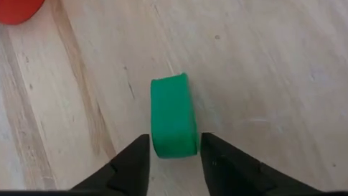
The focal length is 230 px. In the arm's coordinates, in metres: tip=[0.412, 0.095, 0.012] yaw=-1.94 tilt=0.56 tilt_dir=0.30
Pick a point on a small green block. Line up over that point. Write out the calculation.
Small green block: at (174, 117)
Spot straight below the gripper: (174, 142)
Error right in the image: about 0.002 m
Error up in the image: about 0.011 m
Image right, in the arm's axes = (cos(yaw), sin(yaw)) = (cos(-1.94), sin(-1.94)) = (-0.361, -0.933)
Image up, in the arm's axes = (-sin(yaw), cos(yaw)) = (0.933, -0.361)
Move = error right * image right + error up * image up = 0.002 * (-0.361, -0.933) + 0.011 * (0.933, -0.361) = (0.010, -0.006) m
Target = tip + move = (0.412, 0.095) + (0.010, -0.006) = (0.422, 0.089) m
Length of the move = sqrt(0.010^2 + (-0.006)^2) = 0.012 m
Lined up already (within 0.02 m)? 0.012 < 0.02, so yes
